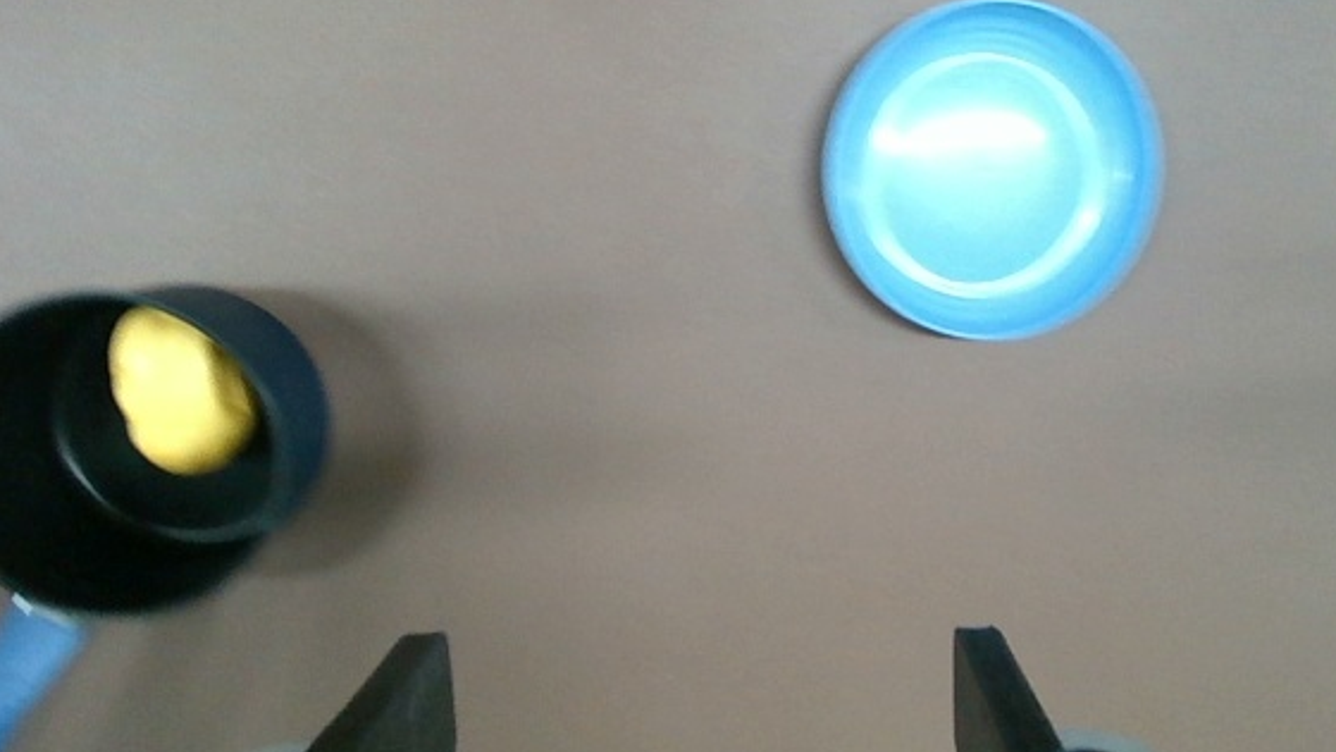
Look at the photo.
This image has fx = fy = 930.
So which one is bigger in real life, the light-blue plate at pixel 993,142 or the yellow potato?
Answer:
light-blue plate
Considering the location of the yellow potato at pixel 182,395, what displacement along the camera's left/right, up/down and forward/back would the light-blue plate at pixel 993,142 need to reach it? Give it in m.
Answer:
left: 0.444 / down: 0.145 / back: 0.066
